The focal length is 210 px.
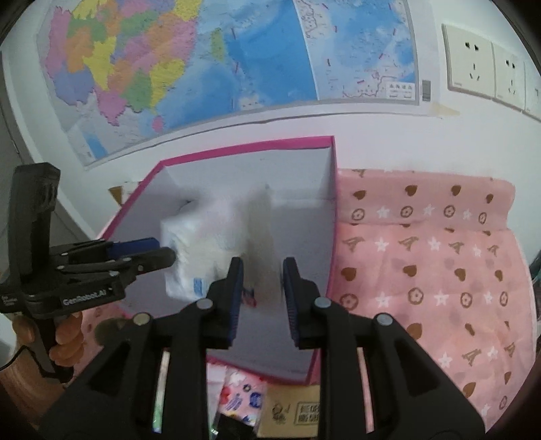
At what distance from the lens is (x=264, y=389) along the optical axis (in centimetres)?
13.5

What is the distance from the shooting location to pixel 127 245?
18.0cm

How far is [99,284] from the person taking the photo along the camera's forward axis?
0.314 ft

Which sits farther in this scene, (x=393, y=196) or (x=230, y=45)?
(x=393, y=196)

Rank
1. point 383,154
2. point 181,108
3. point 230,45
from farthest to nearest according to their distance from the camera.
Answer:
point 181,108 > point 383,154 > point 230,45

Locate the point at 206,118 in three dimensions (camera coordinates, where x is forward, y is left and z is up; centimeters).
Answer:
(29.0, 8.6, 14.4)

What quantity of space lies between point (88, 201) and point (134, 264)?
0.977 metres

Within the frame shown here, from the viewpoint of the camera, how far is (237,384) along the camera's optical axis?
0.142 metres

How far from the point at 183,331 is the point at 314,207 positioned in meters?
0.264

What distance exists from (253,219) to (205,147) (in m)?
0.249

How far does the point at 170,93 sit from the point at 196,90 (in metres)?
0.052

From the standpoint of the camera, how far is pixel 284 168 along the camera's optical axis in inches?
10.97

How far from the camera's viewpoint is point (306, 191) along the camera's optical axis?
30.0 centimetres

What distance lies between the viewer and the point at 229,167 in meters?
0.305

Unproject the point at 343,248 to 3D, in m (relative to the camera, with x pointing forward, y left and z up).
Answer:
(0.246, -0.102, -0.046)

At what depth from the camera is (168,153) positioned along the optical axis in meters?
0.371

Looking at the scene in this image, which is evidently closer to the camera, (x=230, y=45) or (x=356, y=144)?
(x=230, y=45)
